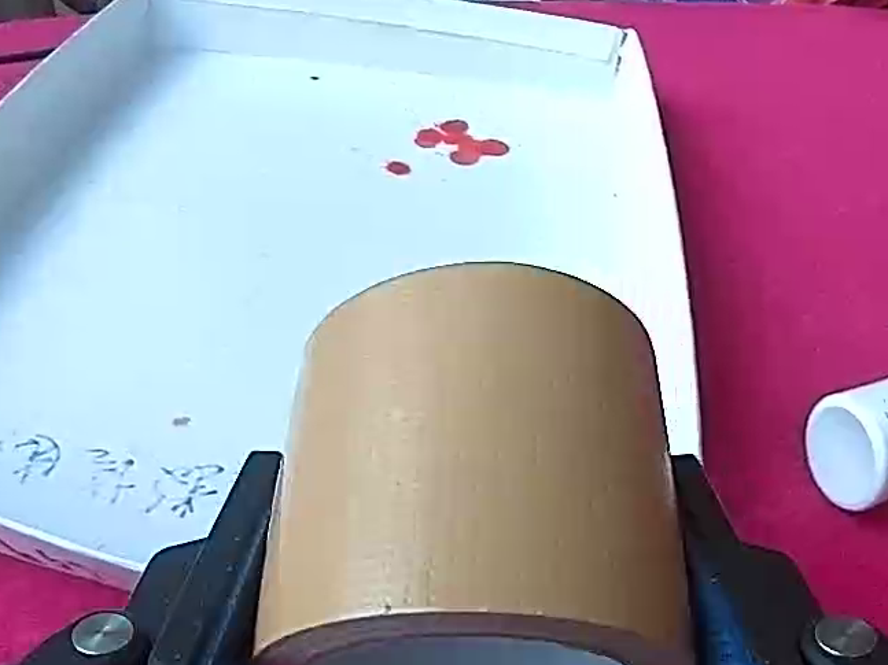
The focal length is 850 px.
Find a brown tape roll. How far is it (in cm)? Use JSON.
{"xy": [475, 555], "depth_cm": 7.8}
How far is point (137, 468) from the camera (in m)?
0.221
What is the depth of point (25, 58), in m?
0.398
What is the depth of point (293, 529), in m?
0.087
